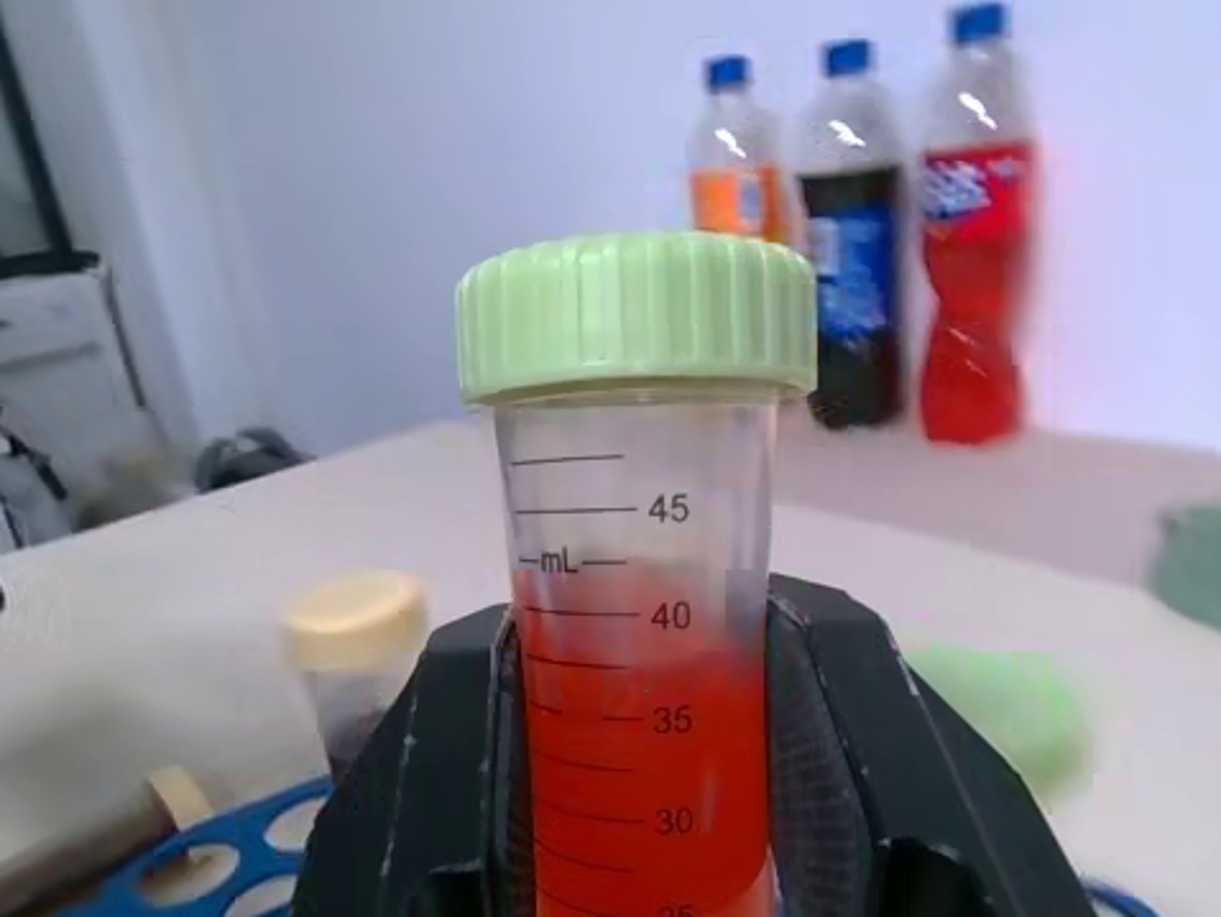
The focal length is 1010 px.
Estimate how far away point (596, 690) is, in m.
0.09
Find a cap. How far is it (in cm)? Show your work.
Position in the image: (660, 305)
Edges: (457, 321), (812, 310)
Span in the image = sqrt((812 - 457)^2 + (321 - 310)^2) = 355 px
Real span ≈ 3.0 cm
Distance from the camera = focal length * real span / span in the image = 1010 * 3.0 / 355 = 8.5 cm
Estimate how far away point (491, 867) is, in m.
0.07
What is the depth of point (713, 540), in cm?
8.6
